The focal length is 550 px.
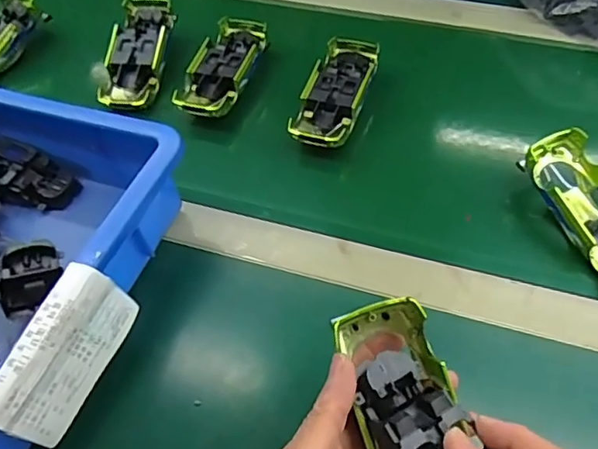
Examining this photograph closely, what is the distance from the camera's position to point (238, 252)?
0.443 m

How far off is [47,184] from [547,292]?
41.5 cm

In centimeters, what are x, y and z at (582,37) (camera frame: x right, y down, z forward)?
(30.0, -19.8, 56.4)

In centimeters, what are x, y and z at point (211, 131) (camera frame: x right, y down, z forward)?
(-8.8, -9.4, 56.6)

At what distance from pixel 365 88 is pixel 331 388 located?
0.319 metres

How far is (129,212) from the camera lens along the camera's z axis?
37.9cm

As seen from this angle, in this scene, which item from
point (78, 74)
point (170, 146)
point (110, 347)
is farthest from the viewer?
point (78, 74)

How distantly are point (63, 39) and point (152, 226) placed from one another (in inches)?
14.19

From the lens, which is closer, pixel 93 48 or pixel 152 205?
pixel 152 205

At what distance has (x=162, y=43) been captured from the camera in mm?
579

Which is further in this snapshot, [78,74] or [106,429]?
[78,74]

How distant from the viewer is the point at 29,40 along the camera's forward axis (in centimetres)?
63.5

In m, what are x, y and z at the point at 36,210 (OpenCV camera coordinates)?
(-0.223, -0.012, 0.486)

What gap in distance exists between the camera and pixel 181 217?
0.471m

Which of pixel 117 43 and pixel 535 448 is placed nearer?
pixel 535 448

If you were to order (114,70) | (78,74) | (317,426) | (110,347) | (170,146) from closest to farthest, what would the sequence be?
(317,426), (110,347), (170,146), (114,70), (78,74)

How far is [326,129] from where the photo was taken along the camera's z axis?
1.652 ft

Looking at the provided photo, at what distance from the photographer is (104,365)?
37.2 centimetres

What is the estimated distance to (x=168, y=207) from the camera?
0.445 m

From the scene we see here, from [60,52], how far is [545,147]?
547 millimetres

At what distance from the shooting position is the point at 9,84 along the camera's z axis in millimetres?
632

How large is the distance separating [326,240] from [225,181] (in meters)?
0.135

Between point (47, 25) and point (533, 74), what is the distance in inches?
22.80
